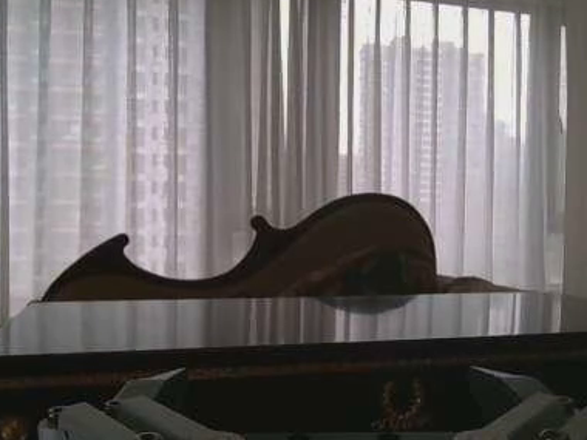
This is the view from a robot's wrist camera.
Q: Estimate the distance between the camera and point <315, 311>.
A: 1.09 m
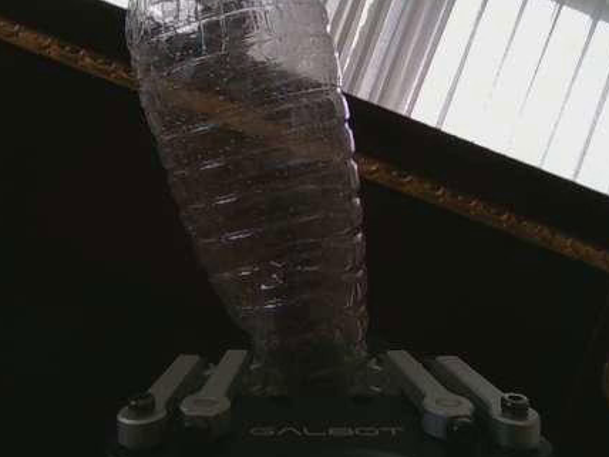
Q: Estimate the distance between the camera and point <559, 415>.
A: 0.37 m
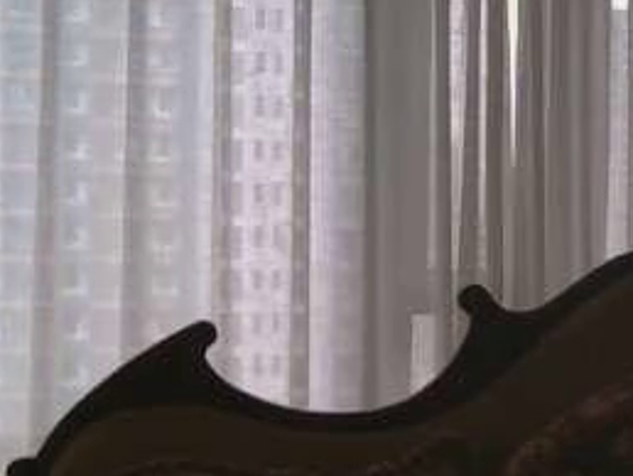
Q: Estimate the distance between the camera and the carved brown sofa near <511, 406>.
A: 1.94 m
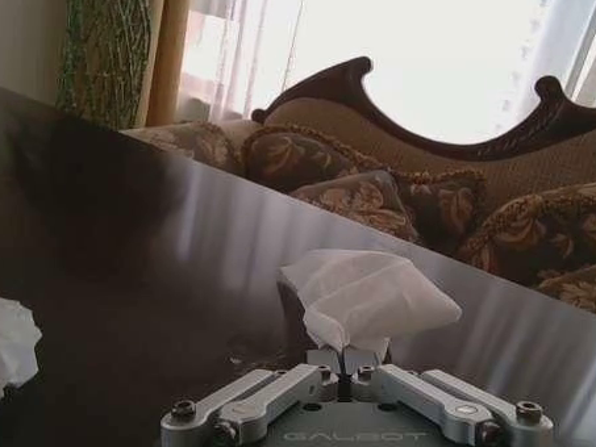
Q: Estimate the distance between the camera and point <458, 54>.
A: 2.05 m
